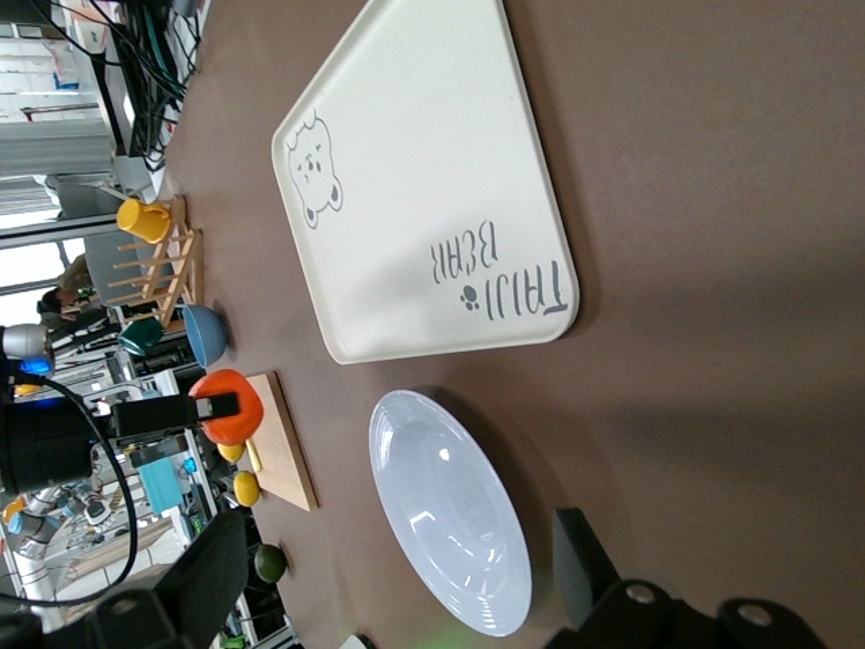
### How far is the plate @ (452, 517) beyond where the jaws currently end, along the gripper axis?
Still 31 cm.

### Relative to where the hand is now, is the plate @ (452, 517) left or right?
Hmm, right.

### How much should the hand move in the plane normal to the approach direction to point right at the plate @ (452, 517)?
Move the gripper 3 cm to the right and 15 cm down.

